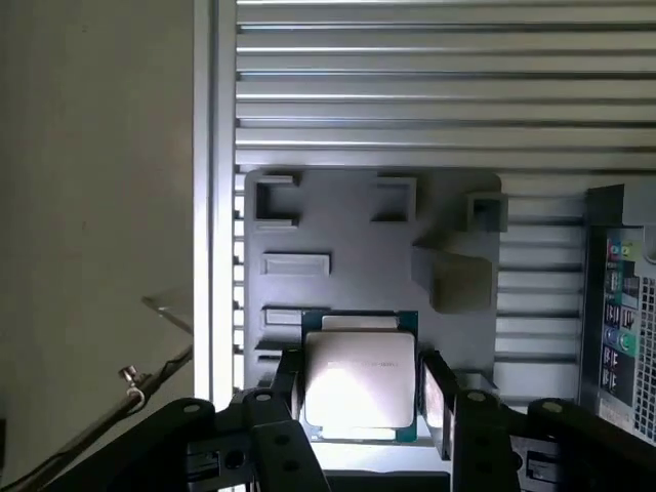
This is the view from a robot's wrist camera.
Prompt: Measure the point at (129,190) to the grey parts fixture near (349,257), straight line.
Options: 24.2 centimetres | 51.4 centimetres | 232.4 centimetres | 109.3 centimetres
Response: 109.3 centimetres

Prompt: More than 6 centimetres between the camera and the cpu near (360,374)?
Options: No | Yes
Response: Yes

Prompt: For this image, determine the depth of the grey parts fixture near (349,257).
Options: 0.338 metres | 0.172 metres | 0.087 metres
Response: 0.338 metres

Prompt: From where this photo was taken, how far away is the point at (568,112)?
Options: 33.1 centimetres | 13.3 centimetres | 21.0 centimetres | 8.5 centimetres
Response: 33.1 centimetres

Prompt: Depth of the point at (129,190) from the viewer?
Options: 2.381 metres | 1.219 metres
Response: 1.219 metres

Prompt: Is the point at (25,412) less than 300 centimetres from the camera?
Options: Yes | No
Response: Yes

